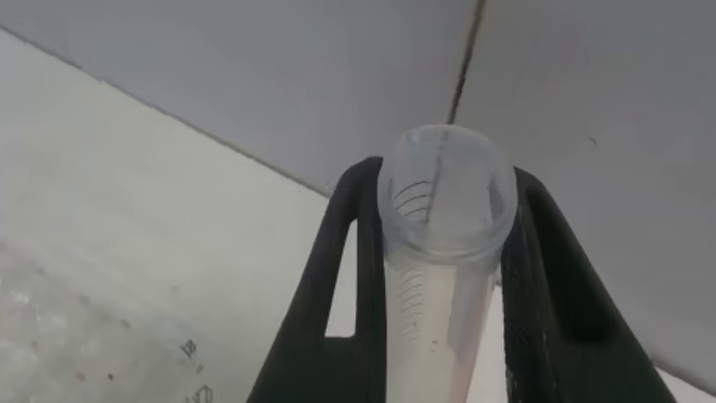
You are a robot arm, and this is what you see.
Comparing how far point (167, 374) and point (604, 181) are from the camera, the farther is point (167, 374).
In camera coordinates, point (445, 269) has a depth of 0.108 m.
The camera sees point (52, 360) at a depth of 0.385 m.
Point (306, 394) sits 0.072 m from the camera.
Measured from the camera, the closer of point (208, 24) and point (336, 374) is point (336, 374).
